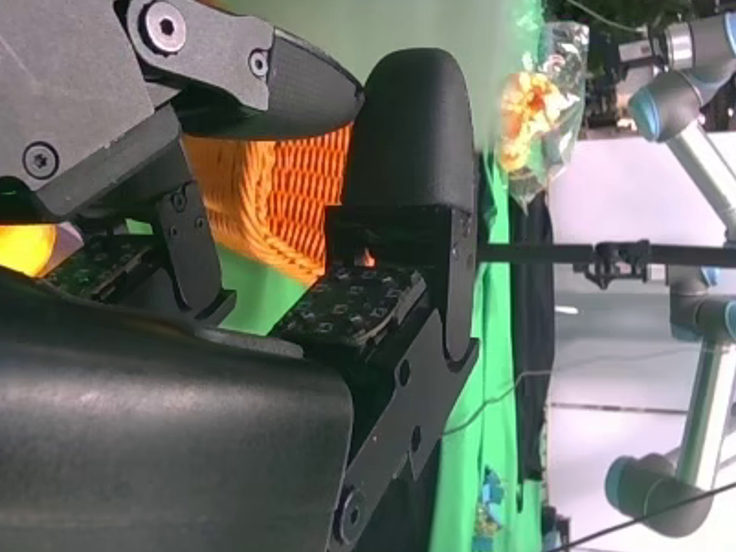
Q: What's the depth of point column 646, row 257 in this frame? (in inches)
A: 33.0 inches or so.
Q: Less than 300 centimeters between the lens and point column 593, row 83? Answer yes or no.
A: Yes
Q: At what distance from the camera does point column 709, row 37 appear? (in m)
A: Roughly 1.080 meters from the viewpoint.
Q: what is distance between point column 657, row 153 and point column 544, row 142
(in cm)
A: The distance is about 91.9 centimeters.
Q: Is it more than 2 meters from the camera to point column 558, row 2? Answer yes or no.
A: Yes
